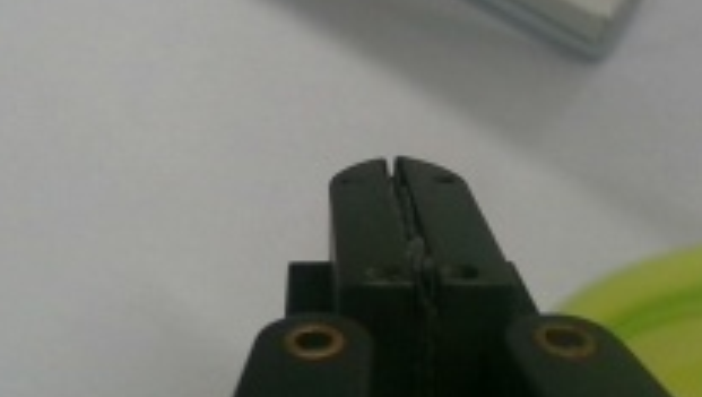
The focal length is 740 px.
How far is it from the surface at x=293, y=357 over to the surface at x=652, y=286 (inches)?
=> About 5.4 in.
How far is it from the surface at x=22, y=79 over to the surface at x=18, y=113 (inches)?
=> About 0.4 in.
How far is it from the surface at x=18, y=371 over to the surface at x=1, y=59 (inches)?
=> About 3.5 in.
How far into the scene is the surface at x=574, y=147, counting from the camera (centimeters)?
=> Looks like 19.9 cm.
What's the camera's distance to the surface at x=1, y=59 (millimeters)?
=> I'd say 202 mm.
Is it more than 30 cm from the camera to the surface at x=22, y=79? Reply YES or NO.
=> NO.
